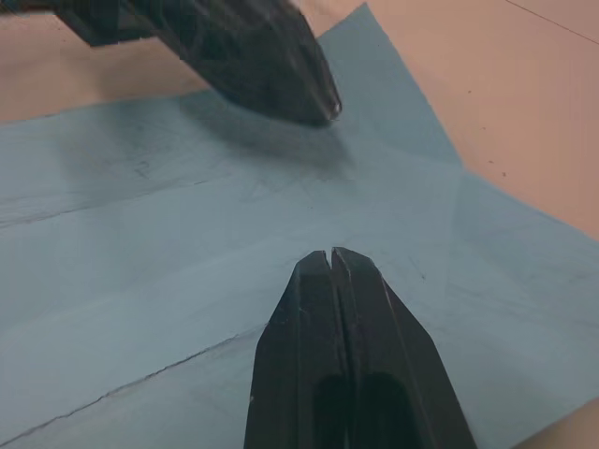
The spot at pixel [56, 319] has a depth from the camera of 8.7 cm.
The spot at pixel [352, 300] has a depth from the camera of 6.9 cm.
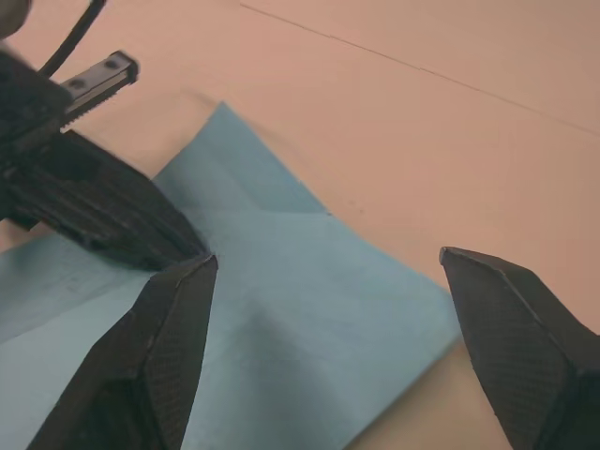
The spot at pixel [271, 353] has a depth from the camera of 11.3 cm.
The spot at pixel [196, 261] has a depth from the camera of 9.6 cm.
